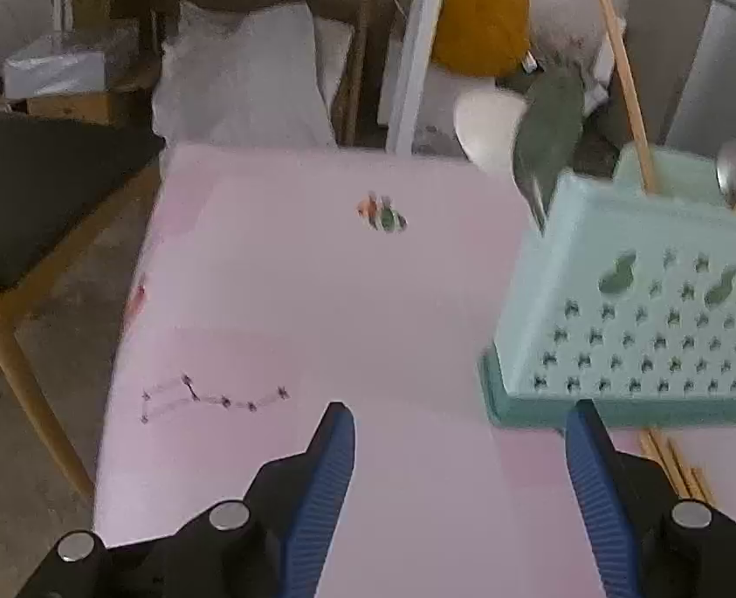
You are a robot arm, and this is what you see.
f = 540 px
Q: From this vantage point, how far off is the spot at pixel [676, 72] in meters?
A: 1.514
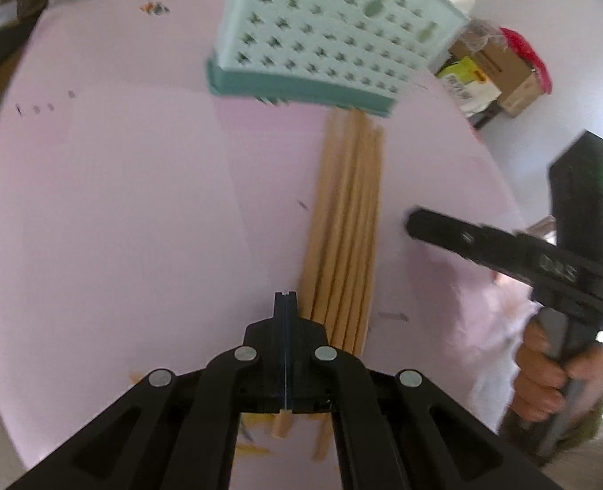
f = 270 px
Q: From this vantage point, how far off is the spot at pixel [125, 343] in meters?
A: 0.093
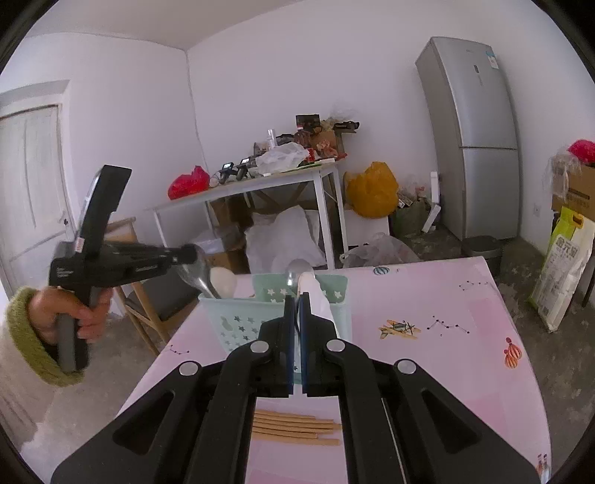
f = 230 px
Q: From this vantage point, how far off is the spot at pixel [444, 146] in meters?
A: 1.445
